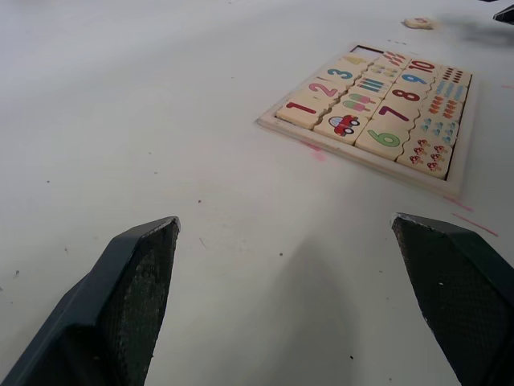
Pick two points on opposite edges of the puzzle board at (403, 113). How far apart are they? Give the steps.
True span ≈ 12.9 cm
Endpoints: (309, 78), (470, 138)
Span in pixels = sqrt((470 - 309)^2 + (138 - 78)^2) = 172 px
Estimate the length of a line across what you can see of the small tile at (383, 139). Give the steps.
True span ≈ 2.7 cm
Endpoints: (362, 132), (402, 146)
Span in pixels = sqrt((402 - 362)^2 + (146 - 132)^2) = 42 px
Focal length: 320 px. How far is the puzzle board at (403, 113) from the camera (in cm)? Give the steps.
Depth = focal length * true span / span in pixels = 320 * 12.9 / 172 = 24.0 cm
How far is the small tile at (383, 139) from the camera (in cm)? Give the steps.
Depth = focal length * true span / span in pixels = 320 * 2.7 / 42 = 20.6 cm
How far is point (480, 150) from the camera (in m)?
0.211
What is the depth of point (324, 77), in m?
0.270
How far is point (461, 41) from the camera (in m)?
0.382
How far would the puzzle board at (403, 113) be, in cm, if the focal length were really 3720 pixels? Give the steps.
Depth = focal length * true span / span in pixels = 3720 * 12.9 / 172 = 279.0 cm
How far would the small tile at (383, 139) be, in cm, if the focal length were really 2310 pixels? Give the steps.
Depth = focal length * true span / span in pixels = 2310 * 2.7 / 42 = 148.5 cm
